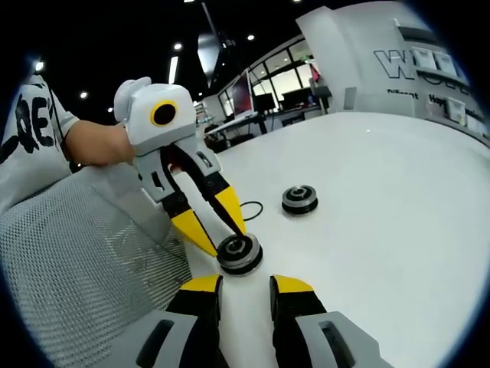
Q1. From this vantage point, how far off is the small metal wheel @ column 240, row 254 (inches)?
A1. 5.2 in

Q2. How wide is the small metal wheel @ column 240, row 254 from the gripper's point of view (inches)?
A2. 1.5 in

